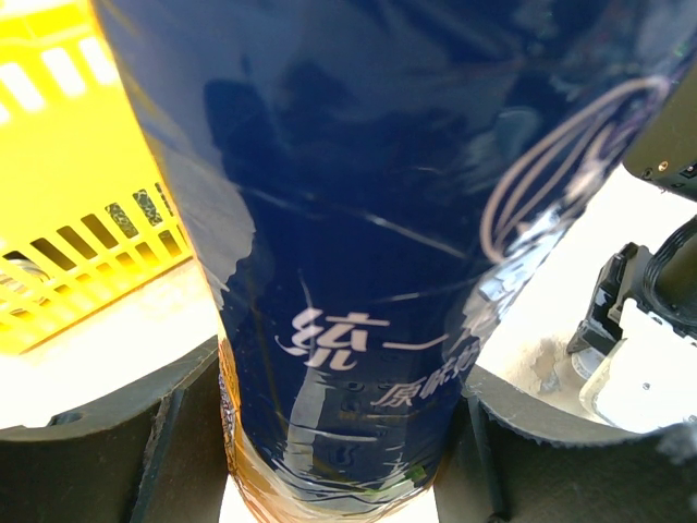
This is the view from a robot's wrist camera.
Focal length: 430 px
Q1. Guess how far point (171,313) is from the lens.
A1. 34.4 centimetres

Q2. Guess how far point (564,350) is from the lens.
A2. 34.4 centimetres

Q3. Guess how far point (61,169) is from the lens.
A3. 22.2 centimetres

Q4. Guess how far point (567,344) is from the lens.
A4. 34.5 centimetres

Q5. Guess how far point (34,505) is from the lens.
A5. 2.9 centimetres

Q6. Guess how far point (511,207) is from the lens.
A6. 5.5 centimetres

